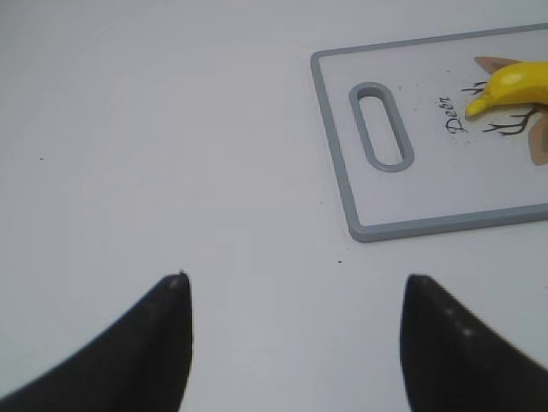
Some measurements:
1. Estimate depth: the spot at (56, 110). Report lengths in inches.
The spot at (56, 110) sits about 20.2 inches away.
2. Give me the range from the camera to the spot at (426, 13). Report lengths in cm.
Somewhere near 56.2 centimetres.
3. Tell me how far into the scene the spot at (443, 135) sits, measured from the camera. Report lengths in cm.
Close to 44.5 centimetres.
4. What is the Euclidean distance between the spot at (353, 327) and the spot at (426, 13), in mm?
~379 millimetres
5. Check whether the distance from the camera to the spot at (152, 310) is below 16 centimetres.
yep
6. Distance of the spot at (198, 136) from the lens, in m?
Estimated at 0.478 metres.
